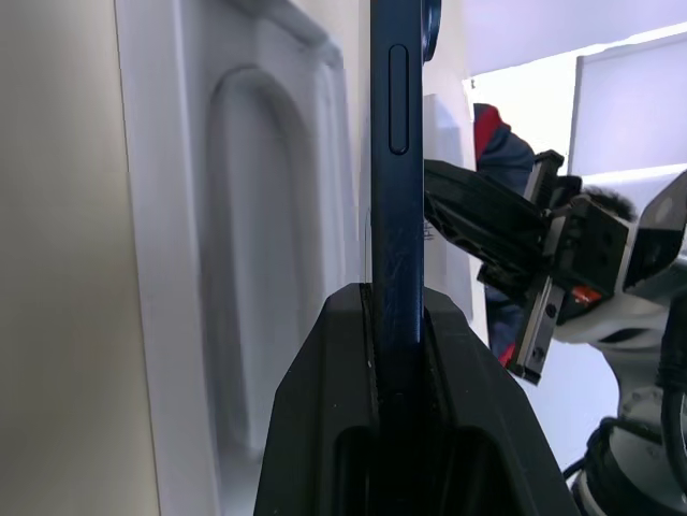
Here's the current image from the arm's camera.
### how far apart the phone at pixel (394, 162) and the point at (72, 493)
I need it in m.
About 0.10 meters.

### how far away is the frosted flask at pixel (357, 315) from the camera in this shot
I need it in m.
Not in this picture.

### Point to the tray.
(247, 216)

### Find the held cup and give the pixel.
No held cup visible.

